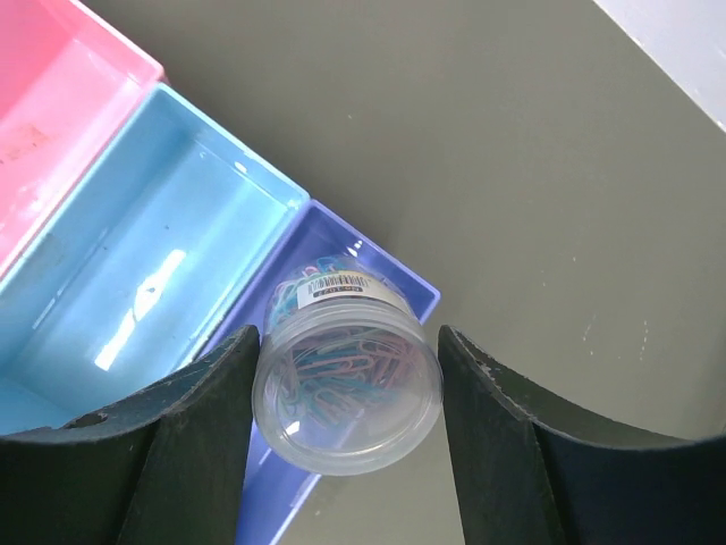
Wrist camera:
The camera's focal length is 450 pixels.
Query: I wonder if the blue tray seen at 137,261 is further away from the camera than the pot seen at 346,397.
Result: yes
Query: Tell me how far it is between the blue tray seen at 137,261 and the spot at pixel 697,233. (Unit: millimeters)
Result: 380
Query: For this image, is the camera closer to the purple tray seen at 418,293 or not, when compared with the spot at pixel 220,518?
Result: no
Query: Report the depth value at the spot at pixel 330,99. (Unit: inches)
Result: 10
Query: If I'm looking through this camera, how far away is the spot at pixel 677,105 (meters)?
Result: 0.32
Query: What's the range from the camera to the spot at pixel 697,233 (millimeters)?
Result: 325
